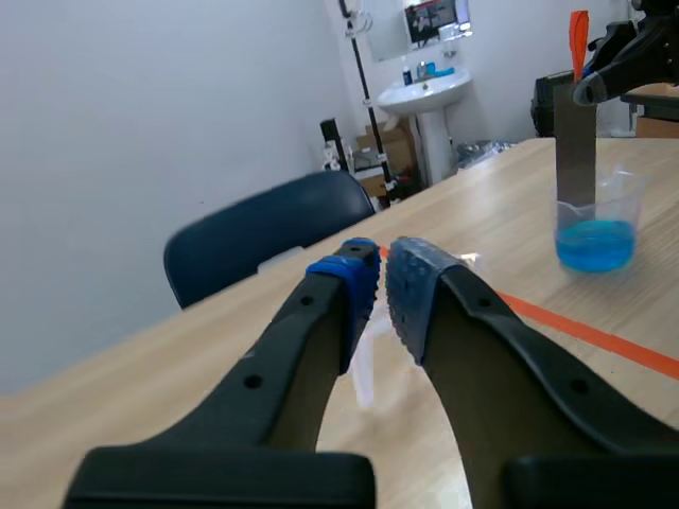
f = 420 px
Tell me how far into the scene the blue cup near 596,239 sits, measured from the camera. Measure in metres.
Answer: It's roughly 0.42 metres from the lens.
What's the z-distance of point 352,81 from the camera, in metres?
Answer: It's about 2.47 metres away.
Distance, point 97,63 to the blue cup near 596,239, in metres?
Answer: Straight line: 1.85 metres.
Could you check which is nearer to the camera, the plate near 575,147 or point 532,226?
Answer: The closer one is the plate near 575,147.
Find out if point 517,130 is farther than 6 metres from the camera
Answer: No
